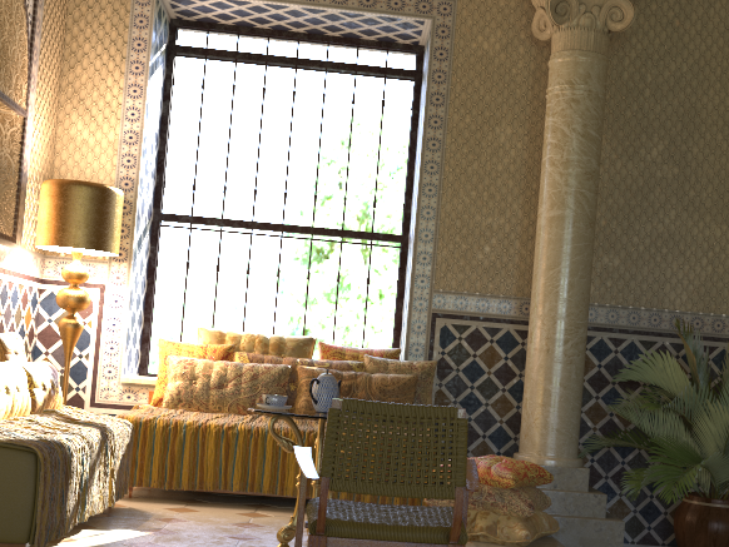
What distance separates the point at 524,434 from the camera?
10586mm

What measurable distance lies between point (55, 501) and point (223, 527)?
2.00 m

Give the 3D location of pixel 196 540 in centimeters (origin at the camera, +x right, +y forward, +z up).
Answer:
(-121, 798, -192)

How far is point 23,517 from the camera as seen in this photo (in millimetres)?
6613

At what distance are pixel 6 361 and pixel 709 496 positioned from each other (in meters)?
6.43

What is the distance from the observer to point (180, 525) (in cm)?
861

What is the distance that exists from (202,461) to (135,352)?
2.41 meters

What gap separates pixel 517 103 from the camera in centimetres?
1158

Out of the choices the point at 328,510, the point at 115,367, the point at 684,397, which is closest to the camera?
the point at 328,510

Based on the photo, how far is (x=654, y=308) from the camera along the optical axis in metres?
11.4

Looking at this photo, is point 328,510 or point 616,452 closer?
point 328,510

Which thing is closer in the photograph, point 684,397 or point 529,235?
point 684,397

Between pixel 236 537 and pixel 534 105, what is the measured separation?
5.71 metres

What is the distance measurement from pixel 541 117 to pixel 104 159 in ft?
14.7

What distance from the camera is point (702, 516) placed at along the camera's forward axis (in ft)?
32.1

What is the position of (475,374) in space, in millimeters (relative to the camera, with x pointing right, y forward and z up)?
(1146, 11363, -1048)

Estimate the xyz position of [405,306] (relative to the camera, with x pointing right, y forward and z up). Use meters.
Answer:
(0.44, 11.96, -0.35)

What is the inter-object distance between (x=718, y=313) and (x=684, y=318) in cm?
37

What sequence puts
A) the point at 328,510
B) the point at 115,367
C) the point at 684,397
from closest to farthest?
the point at 328,510
the point at 684,397
the point at 115,367

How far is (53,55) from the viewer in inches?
440

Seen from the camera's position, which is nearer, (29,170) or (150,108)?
(29,170)

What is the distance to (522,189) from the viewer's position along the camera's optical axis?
37.8 ft

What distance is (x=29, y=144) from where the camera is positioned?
1056cm
